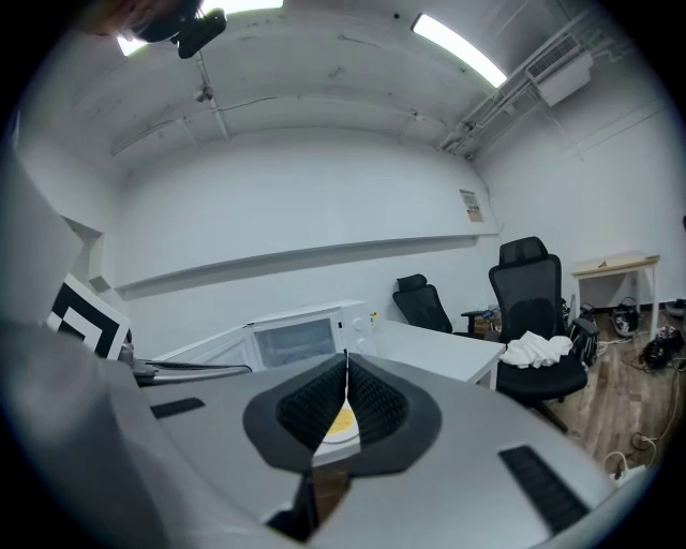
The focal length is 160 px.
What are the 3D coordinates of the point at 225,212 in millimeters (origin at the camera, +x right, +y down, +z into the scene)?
(-1180, -593, 1317)

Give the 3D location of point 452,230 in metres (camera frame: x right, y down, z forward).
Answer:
(1.464, -0.593, 1.941)

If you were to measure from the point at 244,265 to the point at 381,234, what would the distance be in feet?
4.645

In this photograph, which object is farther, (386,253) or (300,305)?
(386,253)

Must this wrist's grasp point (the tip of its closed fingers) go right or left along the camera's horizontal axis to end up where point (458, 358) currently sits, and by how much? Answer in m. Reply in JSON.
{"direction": "right", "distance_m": 0.410}

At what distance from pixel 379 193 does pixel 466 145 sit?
2.352 metres

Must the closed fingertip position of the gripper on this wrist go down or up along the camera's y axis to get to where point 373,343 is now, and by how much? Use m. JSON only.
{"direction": "down", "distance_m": 0.211}

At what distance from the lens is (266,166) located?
57.84 inches

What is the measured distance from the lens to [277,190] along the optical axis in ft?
4.801

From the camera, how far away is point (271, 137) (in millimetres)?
1533

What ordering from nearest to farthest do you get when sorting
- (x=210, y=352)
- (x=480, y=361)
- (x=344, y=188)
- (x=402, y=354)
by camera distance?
(x=210, y=352), (x=480, y=361), (x=402, y=354), (x=344, y=188)

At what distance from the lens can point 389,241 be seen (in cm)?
174.4

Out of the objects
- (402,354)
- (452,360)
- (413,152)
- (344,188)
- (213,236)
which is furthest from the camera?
(413,152)

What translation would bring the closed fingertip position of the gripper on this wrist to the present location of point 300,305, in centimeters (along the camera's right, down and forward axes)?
(-42.9, 25.4, 140.1)

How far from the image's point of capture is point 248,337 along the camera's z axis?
481 mm

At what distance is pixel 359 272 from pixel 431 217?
120.4 cm

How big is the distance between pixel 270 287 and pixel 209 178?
141.7cm

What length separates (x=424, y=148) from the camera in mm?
2090

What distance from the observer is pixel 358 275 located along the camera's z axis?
167.7cm

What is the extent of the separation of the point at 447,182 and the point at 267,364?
3001mm

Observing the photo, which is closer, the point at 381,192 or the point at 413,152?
the point at 381,192

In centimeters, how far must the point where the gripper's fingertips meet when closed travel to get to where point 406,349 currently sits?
69.6

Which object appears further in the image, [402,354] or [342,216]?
[342,216]

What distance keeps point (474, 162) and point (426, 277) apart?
2801 mm

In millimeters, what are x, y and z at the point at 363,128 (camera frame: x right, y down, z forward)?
(255, -2068, 1837)

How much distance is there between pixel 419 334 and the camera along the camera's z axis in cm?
80.9

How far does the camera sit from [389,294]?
172.9 centimetres
